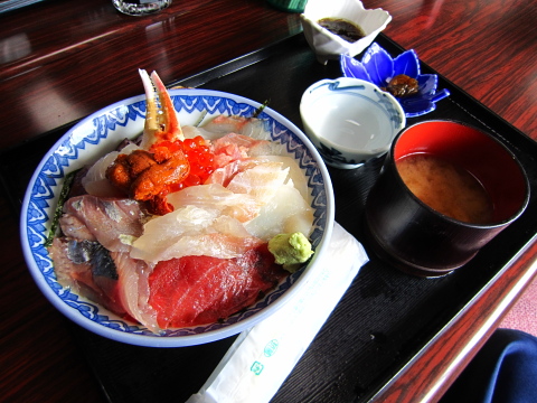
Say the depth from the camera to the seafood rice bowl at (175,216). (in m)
~0.265 m
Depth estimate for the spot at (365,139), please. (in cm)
~38.9 cm
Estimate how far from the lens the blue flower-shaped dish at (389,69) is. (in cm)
~43.4 cm
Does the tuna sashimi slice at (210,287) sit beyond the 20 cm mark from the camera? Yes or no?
Yes
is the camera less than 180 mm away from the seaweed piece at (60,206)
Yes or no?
No
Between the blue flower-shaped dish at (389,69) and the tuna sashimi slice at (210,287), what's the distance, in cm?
~26.2 cm
